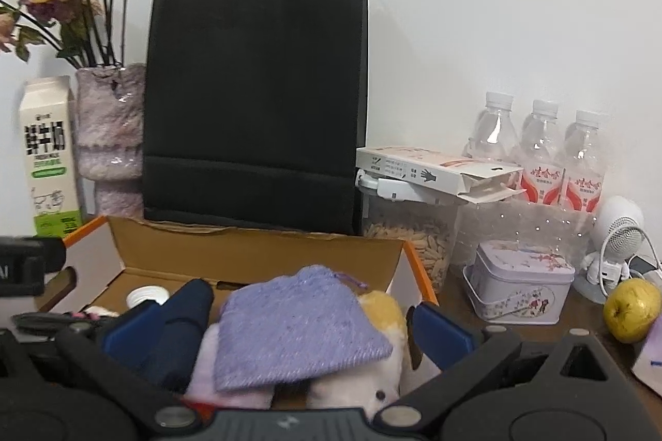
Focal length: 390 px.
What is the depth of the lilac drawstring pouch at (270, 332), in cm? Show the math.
Actual size: about 9.4 cm
Edges: (218, 347), (362, 308)
Size in the image = sqrt((362 - 218)^2 + (347 - 308)^2) = 149 px
Distance = focal length * actual size / size in the image = 390 * 9.4 / 149 = 24.6 cm
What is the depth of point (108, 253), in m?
0.39
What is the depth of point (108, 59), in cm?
40.5
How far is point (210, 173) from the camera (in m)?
0.41
